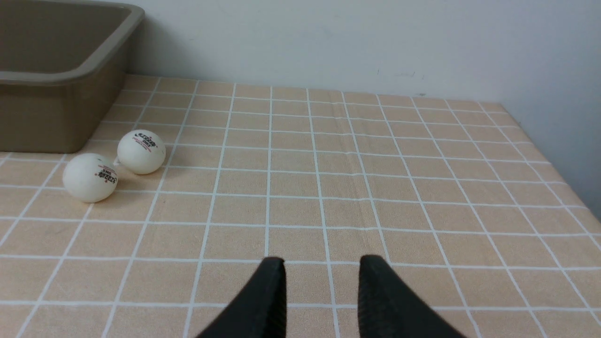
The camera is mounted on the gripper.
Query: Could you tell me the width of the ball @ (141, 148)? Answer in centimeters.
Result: 3.9 centimetres
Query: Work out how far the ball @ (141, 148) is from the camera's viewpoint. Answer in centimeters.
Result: 37.1 centimetres
